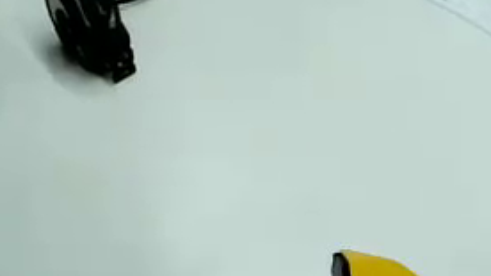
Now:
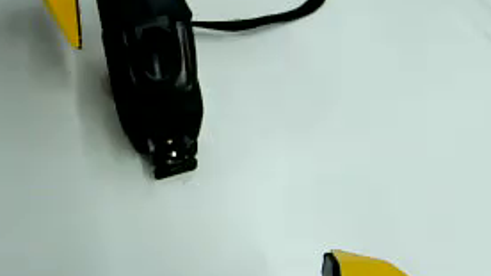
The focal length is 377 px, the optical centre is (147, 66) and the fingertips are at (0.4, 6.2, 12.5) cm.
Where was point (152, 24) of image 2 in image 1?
out of view
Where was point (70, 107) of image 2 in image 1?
[41, 69]
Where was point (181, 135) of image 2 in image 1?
[121, 53]
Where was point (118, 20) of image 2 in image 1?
out of view
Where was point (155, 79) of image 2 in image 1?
[98, 18]
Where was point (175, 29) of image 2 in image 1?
out of view
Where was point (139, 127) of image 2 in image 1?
[95, 57]
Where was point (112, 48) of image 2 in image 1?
[69, 10]
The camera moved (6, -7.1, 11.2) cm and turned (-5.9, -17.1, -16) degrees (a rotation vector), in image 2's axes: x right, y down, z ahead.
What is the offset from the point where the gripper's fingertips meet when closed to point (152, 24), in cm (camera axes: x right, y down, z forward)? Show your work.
Match in image 1: out of view, so can't triangulate
Estimated depth ≈ 18.0 cm
Right of the camera = (x - centre x) * depth / focal length = (152 - 147) * 18.0 / 377 = 0.2 cm
Down from the camera = (y - centre y) * depth / focal length = (24 - 66) * 18.0 / 377 = -2.0 cm
From the fingertips = (right, down, depth) - fingertips = (0.2, -2.0, 18.0) - (0.4, 6.2, 12.5) = (-0.2, -8.2, 5.5) cm
Would closing now pinch that exact spot? no
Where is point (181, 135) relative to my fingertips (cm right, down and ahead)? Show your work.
Match in image 1: (121, 53)
Lens distortion: small
Without the rotation = (121, 53) rotated by (5.9, 17.1, 16) degrees = (244, 22)
Parallax in y = 22 - 135 = -113 px
Pixels from centre = 22 - 66 = -44 px
Depth = (focal length * move down - pixels from centre * move ahead) / parallax = (377 * (-7.1) - (-44) * 11.2) / (-113) = (-2676.7 - (-492.8)) / (-113) = -2183.9 / (-113) = 19.3 cm
Right of the camera = (x - centre x) * depth / focal length = (181 - 147) * 19.3 / 377 = 1.7 cm
Down from the camera = (y - centre y) * depth / focal length = (135 - 66) * 19.3 / 377 = 3.5 cm
From the fingertips = (right, down, depth) - fingertips = (1.7, 3.5, 19.3) - (0.4, 6.2, 12.5) = (1.3, -2.7, 6.8) cm
Would closing now pinch that exact spot? no
